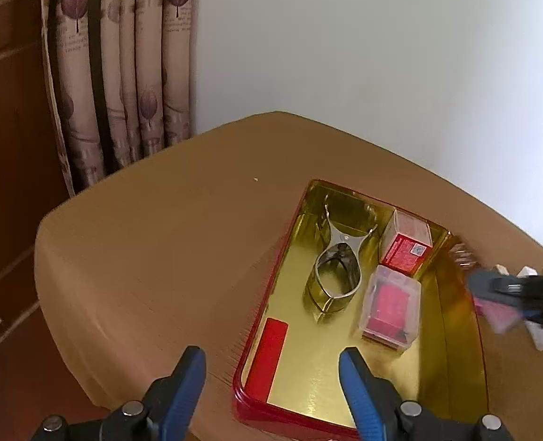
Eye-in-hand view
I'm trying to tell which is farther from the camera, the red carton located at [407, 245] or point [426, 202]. point [426, 202]
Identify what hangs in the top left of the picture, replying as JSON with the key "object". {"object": "patterned curtain"}
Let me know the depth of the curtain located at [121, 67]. 59.2 cm
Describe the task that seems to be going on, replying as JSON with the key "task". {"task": "moving small items into or out of an open box on a table"}
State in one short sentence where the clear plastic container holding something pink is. The clear plastic container is inside the open box with the gold interior.
